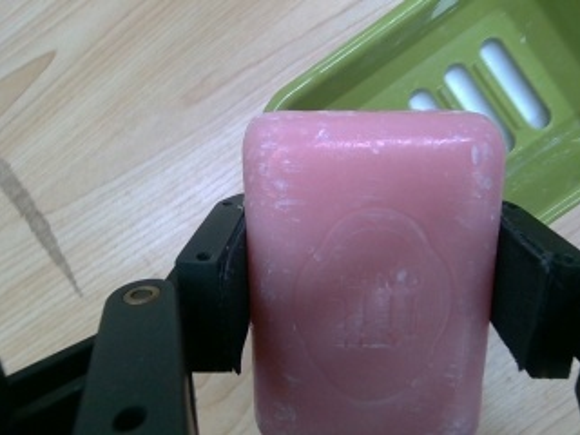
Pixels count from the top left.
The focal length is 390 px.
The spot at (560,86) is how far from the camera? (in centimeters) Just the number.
14.8
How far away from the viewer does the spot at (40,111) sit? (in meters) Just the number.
0.186
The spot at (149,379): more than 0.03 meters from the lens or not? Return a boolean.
True
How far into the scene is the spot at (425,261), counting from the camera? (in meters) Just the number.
0.073
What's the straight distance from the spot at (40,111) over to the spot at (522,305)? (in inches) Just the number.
8.0
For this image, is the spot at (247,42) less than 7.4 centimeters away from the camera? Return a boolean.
False
